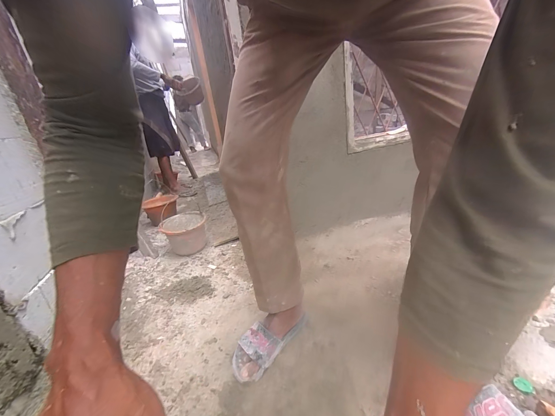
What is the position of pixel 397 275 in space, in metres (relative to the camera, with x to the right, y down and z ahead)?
(0.449, 0.252, 0.912)

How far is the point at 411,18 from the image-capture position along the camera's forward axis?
1.310 ft

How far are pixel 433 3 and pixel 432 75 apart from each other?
110mm

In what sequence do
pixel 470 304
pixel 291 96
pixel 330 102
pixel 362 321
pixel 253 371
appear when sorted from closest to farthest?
pixel 470 304 → pixel 291 96 → pixel 253 371 → pixel 362 321 → pixel 330 102

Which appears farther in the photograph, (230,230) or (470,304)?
(230,230)

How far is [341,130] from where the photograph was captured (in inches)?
44.74

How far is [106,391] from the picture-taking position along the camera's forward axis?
7.45 inches

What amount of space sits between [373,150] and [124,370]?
1.27 m

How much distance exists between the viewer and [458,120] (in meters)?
0.37

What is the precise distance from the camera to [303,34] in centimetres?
46.0

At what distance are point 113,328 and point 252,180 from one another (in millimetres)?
348

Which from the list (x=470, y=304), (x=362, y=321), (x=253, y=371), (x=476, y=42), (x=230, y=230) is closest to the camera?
(x=470, y=304)

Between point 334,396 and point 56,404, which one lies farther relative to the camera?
point 334,396

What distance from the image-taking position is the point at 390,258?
102.4 centimetres

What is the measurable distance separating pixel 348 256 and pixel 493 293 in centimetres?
91.3

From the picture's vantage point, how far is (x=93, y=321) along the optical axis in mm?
203

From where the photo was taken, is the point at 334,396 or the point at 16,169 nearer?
the point at 334,396

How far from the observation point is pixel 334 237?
4.041ft

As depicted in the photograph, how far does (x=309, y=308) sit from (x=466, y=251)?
0.68 metres

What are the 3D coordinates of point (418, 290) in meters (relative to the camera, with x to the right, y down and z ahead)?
(0.123, 0.072, 0.211)

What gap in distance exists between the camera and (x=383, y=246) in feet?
3.67

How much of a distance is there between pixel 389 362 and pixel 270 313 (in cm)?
32.6

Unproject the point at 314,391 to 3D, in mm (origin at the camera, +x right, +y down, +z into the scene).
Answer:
(86, 426, 566)
